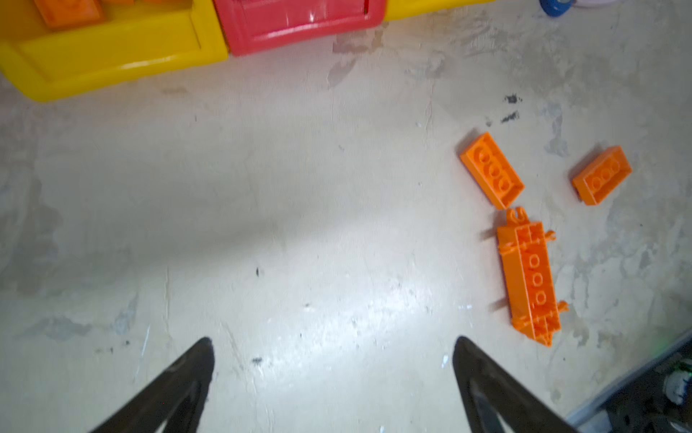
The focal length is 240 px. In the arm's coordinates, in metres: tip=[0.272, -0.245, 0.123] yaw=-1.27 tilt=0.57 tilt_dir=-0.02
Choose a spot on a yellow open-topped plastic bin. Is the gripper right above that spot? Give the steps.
Yellow open-topped plastic bin: at (152, 38)
Going straight down, the gripper lands at: (304, 284)
Error right in the image ≈ -0.097 m
Error up in the image ≈ 0.153 m
Image right, in the arm's axes = (cos(yaw), sin(yaw)) = (cos(-1.27), sin(-1.27)) = (0.296, -0.955)
Image up, in the arm's axes = (-sin(yaw), cos(yaw)) = (0.955, 0.296)
Move = error right × image right + error up × image up = -0.097 × (0.296, -0.955) + 0.153 × (0.955, 0.296) = (0.117, 0.138) m
New position = tip + move = (0.272, -0.245) + (0.117, 0.138) = (0.389, -0.107) m
Distance to move = √(0.117² + 0.138²) = 0.181 m
Lined up (within 0.02 m)? 0.181 ≥ 0.02, so no
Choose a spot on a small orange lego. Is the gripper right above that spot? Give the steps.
Small orange lego: at (537, 309)
Going straight down, the gripper lands at: (304, 284)
Error right in the image ≈ 0.216 m
Error up in the image ≈ -0.028 m
Image right, in the arm's axes = (cos(yaw), sin(yaw)) = (cos(-1.27), sin(-1.27)) = (0.296, -0.955)
Image up, in the arm's axes = (-sin(yaw), cos(yaw)) = (0.955, 0.296)
Move = error right × image right + error up × image up = 0.216 × (0.296, -0.955) + (-0.028) × (0.955, 0.296) = (0.037, -0.215) m
New position = tip + move = (0.272, -0.245) + (0.037, -0.215) = (0.309, -0.460) m
Distance to move = √(0.037² + (-0.215)²) = 0.218 m
Lined up (within 0.02 m)? 0.218 ≥ 0.02, so no
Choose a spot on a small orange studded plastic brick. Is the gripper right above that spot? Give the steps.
Small orange studded plastic brick: at (484, 160)
Going straight down, the gripper lands at: (304, 284)
Error right in the image ≈ 0.171 m
Error up in the image ≈ 0.103 m
Image right, in the arm's axes = (cos(yaw), sin(yaw)) = (cos(-1.27), sin(-1.27)) = (0.296, -0.955)
Image up, in the arm's axes = (-sin(yaw), cos(yaw)) = (0.955, 0.296)
Move = error right × image right + error up × image up = 0.171 × (0.296, -0.955) + 0.103 × (0.955, 0.296) = (0.149, -0.133) m
New position = tip + move = (0.272, -0.245) + (0.149, -0.133) = (0.421, -0.378) m
Distance to move = √(0.149² + (-0.133)²) = 0.200 m
Lined up (within 0.02 m)? 0.200 ≥ 0.02, so no
